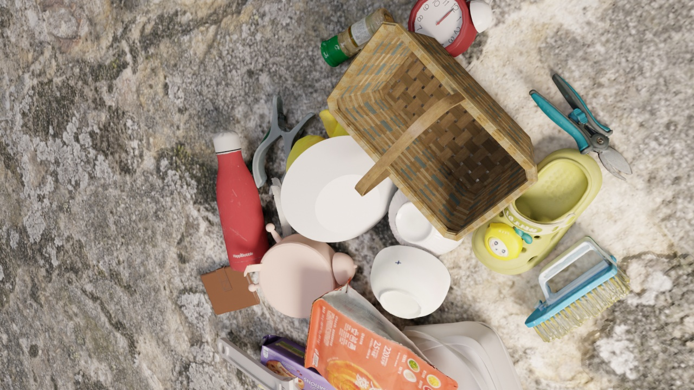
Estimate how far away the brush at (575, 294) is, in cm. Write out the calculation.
Opposite edges: (525, 322), (616, 260)
Real size across the line of sight ≈ 13.6 cm
Size in the image = √((616 - 525)² + (322 - 260)²) = 110 px
Focal length ≈ 500 px
Distance = focal length × real size / size in the image = 500 × 13.6 / 110 = 61.8 cm
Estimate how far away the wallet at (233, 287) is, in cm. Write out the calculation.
Opposite edges: (208, 296), (249, 282)
Real size across the line of sight ≈ 8.4 cm
Size in the image = √((249 - 208)² + (296 - 282)²) = 43 px
Distance = focal length × real size / size in the image = 500 × 8.4 / 43 = 97.7 cm
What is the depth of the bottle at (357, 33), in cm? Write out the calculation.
Opposite edges: (323, 57), (392, 17)
Real size across the line of sight ≈ 11.6 cm
Size in the image = √((392 - 323)² + (57 - 17)²) = 80 px
Distance = focal length × real size / size in the image = 500 × 11.6 / 80 = 72.5 cm
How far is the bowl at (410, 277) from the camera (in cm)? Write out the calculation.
Opposite edges: (369, 280), (450, 280)
Real size across the line of sight ≈ 11.4 cm
Size in the image = 450 - 369 = 81 px
Distance = focal length × real size / size in the image = 500 × 11.4 / 81 = 70.4 cm
